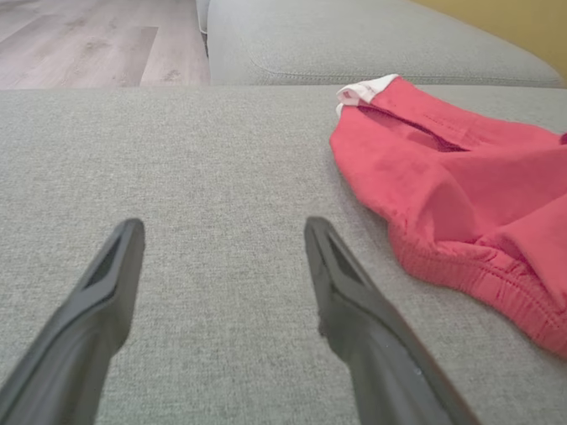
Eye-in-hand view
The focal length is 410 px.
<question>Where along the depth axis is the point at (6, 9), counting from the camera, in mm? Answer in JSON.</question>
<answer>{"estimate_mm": 2303}</answer>
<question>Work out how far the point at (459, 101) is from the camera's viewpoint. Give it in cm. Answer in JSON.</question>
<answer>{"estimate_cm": 43}</answer>
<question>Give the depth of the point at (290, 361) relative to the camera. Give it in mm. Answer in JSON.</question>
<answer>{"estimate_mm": 173}</answer>
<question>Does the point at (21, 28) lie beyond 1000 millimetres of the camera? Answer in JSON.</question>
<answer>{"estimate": true}</answer>
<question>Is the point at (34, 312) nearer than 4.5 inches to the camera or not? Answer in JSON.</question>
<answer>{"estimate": false}</answer>
